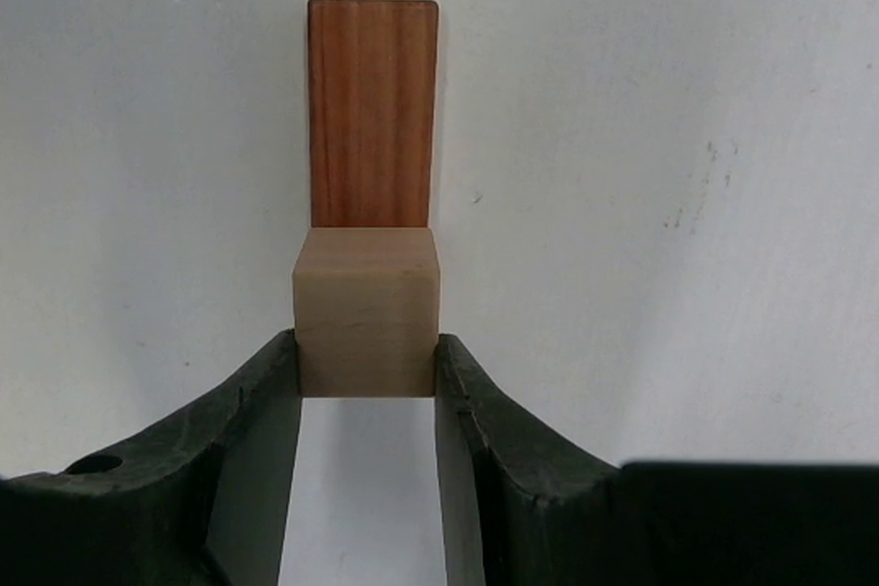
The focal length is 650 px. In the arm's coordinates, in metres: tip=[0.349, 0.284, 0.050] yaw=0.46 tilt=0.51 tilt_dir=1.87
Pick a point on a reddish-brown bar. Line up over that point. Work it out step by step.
Reddish-brown bar: at (374, 115)
Going straight down, the gripper lands at: (368, 346)
Error right in the picture ≈ 0.003 m
Error up in the picture ≈ 0.050 m
Picture right, in the arm's axes = (cos(yaw), sin(yaw)) = (cos(0.46), sin(0.46)) = (0.896, 0.444)
Picture up, in the arm's axes = (-sin(yaw), cos(yaw)) = (-0.444, 0.896)
Move = error right × picture right + error up × picture up = 0.003 × (0.896, 0.444) + 0.050 × (-0.444, 0.896) = (-0.020, 0.046) m
New position = tip + move = (0.349, 0.284) + (-0.020, 0.046) = (0.329, 0.330) m
Length of the move = √((-0.020)² + 0.046²) = 0.050 m
Lined up to begin with (within 0.02 m)? 0.050 ≥ 0.02, so no
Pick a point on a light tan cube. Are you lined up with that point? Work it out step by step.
Light tan cube: at (364, 316)
Going straight down, the gripper lands at: (368, 346)
Error right in the picture ≈ -0.001 m
Error up in the picture ≈ 0.014 m
Picture right, in the arm's axes = (cos(yaw), sin(yaw)) = (cos(0.46), sin(0.46)) = (0.896, 0.444)
Picture up, in the arm's axes = (-sin(yaw), cos(yaw)) = (-0.444, 0.896)
Move = error right × picture right + error up × picture up = -0.001 × (0.896, 0.444) + 0.014 × (-0.444, 0.896) = (-0.007, 0.012) m
New position = tip + move = (0.349, 0.284) + (-0.007, 0.012) = (0.342, 0.296) m
Length of the move = √((-0.007)² + 0.012²) = 0.014 m
Lined up (within 0.02 m)? 0.014 < 0.02, so yes
